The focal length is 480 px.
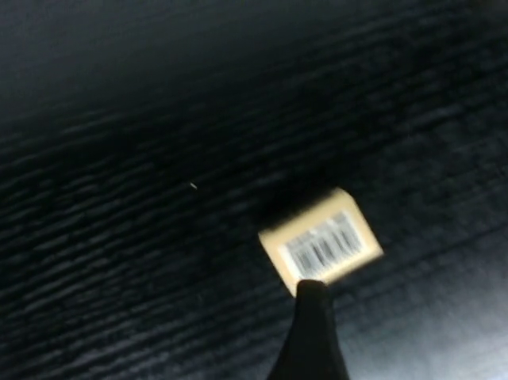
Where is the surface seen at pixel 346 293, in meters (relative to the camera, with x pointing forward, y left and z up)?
(0.178, -0.035, -0.036)

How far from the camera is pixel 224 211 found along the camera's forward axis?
175mm

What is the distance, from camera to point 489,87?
17.5 centimetres

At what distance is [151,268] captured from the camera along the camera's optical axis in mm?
176

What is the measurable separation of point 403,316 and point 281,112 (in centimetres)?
8.8

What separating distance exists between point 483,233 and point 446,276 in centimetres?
2.1

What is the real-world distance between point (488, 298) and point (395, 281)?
0.117 feet

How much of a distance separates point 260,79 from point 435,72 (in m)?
0.063

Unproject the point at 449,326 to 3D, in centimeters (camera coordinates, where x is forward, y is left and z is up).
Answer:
(18.1, -7.4, -4.9)

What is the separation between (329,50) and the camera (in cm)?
17.1

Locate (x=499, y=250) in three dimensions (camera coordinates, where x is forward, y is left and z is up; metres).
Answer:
(0.180, -0.093, -0.020)

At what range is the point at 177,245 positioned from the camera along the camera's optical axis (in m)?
0.176

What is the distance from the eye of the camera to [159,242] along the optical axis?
175 mm

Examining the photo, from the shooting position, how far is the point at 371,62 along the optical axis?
0.564 ft

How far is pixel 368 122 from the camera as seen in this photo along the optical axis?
0.174 meters

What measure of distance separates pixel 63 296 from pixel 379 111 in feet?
0.438

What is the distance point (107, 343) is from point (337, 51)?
136 mm

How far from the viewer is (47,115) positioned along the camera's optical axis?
0.169m
